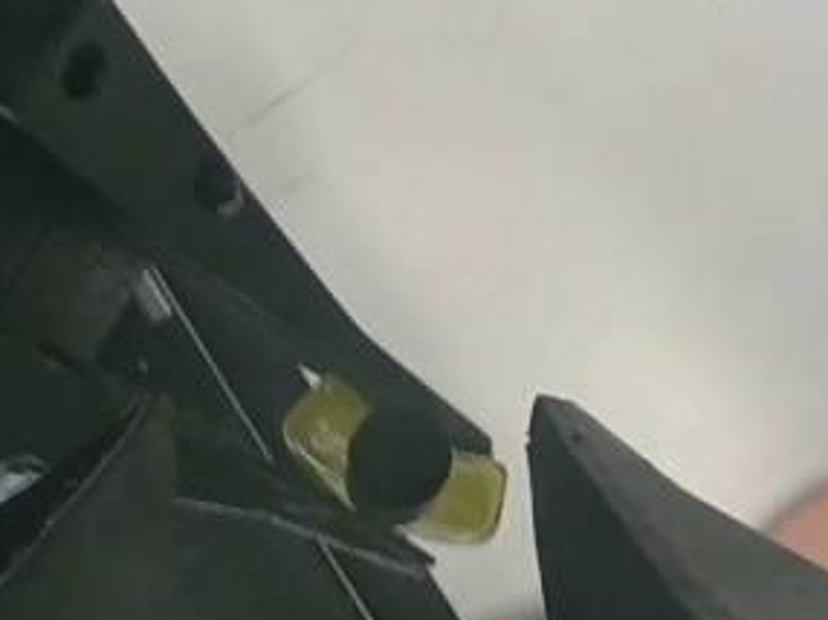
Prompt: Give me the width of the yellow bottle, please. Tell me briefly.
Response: roughly 1.9 centimetres

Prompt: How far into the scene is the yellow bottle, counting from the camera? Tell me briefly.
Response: Looks like 19.4 centimetres.

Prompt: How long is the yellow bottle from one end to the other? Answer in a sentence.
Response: It comes to about 4.1 centimetres.

